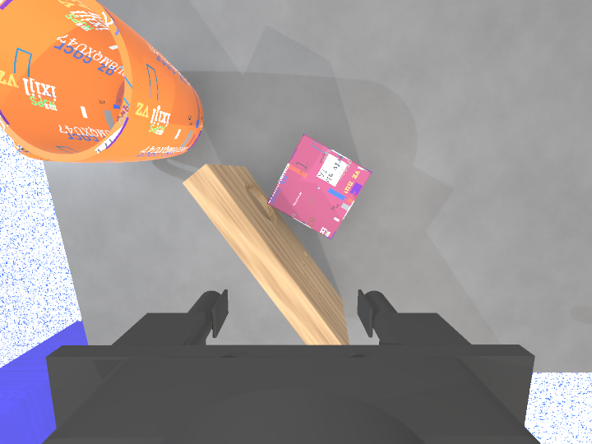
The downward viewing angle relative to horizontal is 78°.
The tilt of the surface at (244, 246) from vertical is 90°.
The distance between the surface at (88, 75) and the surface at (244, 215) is 0.183 m.
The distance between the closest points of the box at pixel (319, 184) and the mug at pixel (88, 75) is 0.091 m.
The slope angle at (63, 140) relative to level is 88°.
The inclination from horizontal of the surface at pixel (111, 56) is 84°.
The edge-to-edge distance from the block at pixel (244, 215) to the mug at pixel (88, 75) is 0.040 m.
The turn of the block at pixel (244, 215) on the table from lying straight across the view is 54°.
